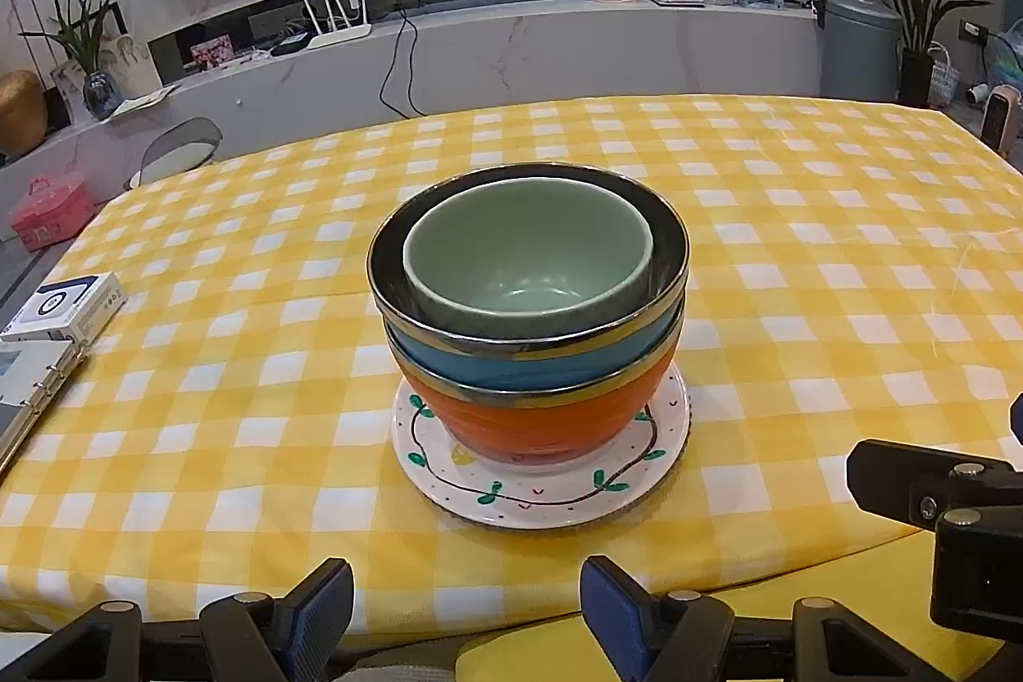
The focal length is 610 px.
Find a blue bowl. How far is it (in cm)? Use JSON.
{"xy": [529, 370], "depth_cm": 19.6}
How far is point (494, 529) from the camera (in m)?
0.266
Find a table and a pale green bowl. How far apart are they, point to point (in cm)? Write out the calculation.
Table: at (833, 220), depth ≈ 39.4 cm
Pale green bowl: at (527, 253), depth ≈ 23.0 cm
Offset in the image plane ≈ 27.7 cm
Depth offset = 39.4 - 23.0 = 16.4 cm
Total distance = √(offset in the image plane² + depth offset²) = √(27.7² + 16.4²) = 32.2 cm
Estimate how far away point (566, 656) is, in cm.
22.9
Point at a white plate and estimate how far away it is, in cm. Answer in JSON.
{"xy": [539, 479], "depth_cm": 26.1}
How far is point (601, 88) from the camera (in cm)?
153.5
